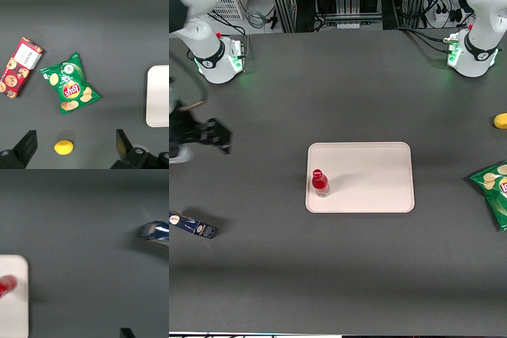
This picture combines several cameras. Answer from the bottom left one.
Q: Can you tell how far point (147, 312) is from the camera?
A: 0.617 meters
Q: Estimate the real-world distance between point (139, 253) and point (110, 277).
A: 0.105 meters
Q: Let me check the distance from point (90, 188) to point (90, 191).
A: 0.006 meters
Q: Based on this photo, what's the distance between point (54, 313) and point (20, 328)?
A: 0.116 meters
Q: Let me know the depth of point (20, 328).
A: 0.617 meters
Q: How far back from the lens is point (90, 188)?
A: 0.604 meters
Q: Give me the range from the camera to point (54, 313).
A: 0.618 meters
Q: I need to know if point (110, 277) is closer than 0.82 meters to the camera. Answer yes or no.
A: yes
